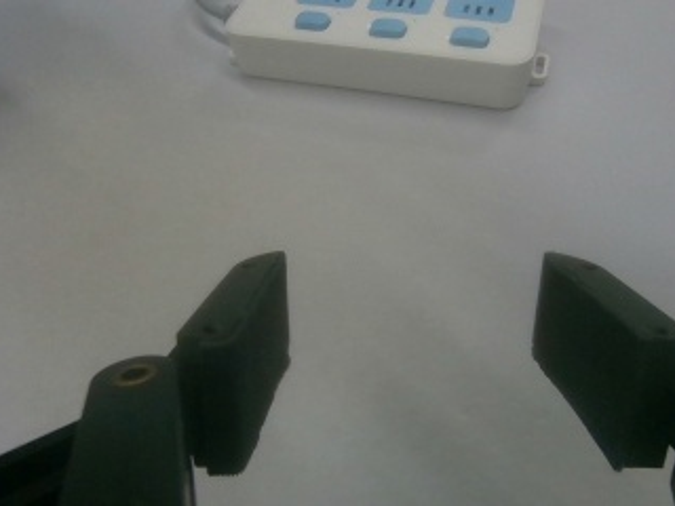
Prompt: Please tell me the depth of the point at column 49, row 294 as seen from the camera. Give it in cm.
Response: 21.2 cm from the camera.

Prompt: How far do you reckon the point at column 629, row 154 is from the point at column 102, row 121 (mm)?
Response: 282 mm or so.

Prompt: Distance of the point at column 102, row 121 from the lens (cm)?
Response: It's roughly 27.2 cm from the lens.

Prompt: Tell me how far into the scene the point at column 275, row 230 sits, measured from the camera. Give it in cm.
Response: Its depth is about 21.3 cm.

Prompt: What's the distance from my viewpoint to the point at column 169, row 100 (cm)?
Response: Roughly 27.4 cm from the viewpoint.

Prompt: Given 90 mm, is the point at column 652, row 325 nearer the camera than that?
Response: yes

